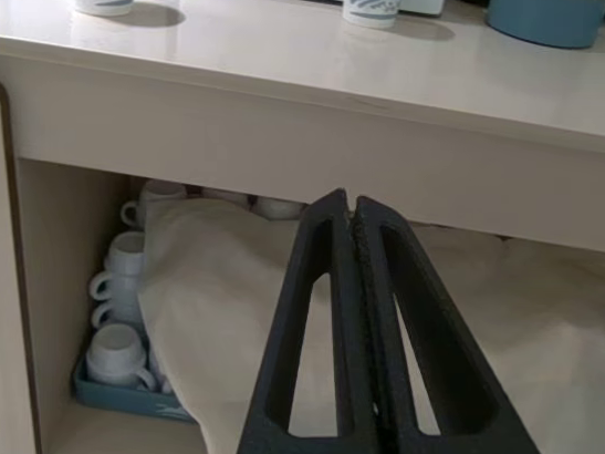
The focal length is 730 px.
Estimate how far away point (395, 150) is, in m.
0.585
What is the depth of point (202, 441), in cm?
89.0
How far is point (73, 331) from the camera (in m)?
0.887
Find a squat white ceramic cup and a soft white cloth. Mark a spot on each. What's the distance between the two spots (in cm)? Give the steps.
Squat white ceramic cup: at (114, 352), depth ≈ 88.8 cm
Soft white cloth: at (595, 324), depth ≈ 82.5 cm
Offset in the image plane ≈ 56.6 cm
Depth offset = 88.8 - 82.5 = 6.3 cm
Total distance = sqrt(offset in the image plane^2 + depth offset^2) = sqrt(56.6^2 + 6.3^2) = 56.9 cm
